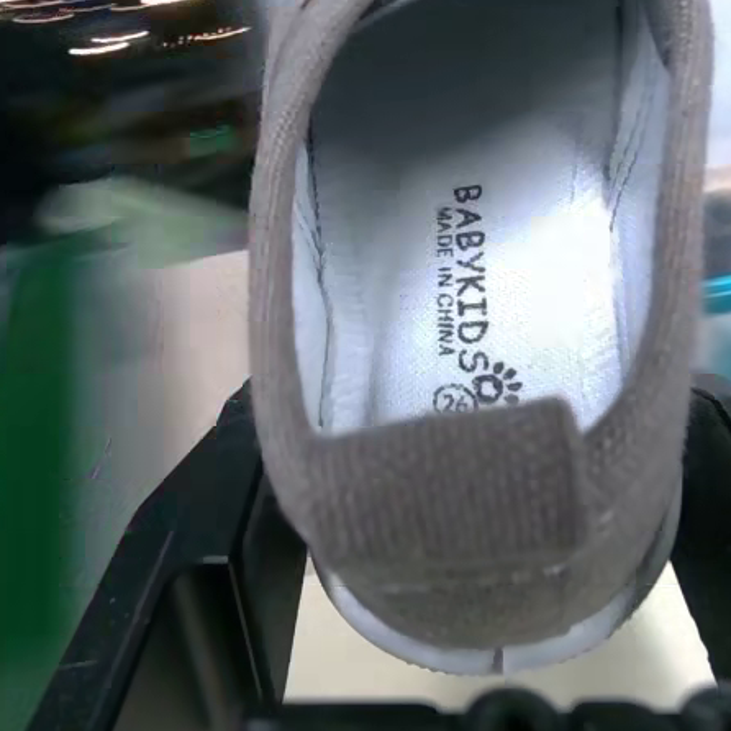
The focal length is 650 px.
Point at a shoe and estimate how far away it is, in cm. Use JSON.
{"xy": [479, 182], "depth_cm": 10.7}
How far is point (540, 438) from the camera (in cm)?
5.5
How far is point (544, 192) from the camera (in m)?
0.103
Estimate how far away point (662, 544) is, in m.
0.068
